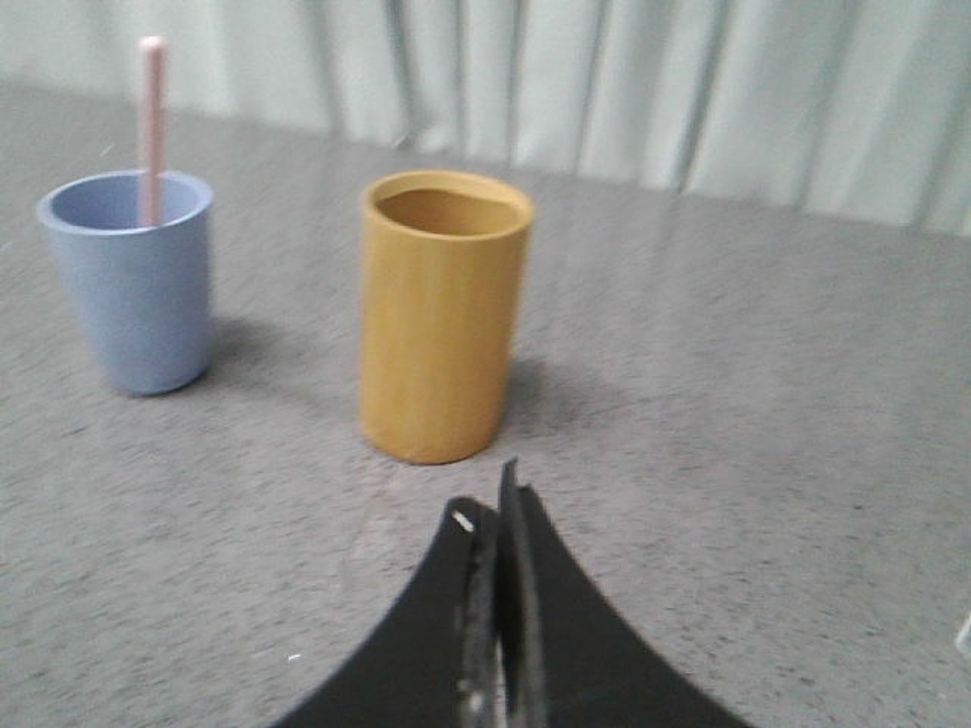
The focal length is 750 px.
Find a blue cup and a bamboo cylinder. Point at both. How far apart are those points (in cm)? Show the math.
Blue cup: at (137, 279), depth ≈ 37.0 cm
Bamboo cylinder: at (443, 378), depth ≈ 36.1 cm
Gap across the image ≈ 15.8 cm
Depth gap = 37.0 - 36.1 = 0.9 cm
Straight-line distance = sqrt(gap across the image^2 + depth gap^2) = sqrt(15.8^2 + 0.9^2) = 15.8 cm
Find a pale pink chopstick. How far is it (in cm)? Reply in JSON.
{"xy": [149, 46], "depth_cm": 27.7}
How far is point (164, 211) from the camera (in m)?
0.419
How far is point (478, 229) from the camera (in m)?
0.392
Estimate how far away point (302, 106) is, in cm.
79.5
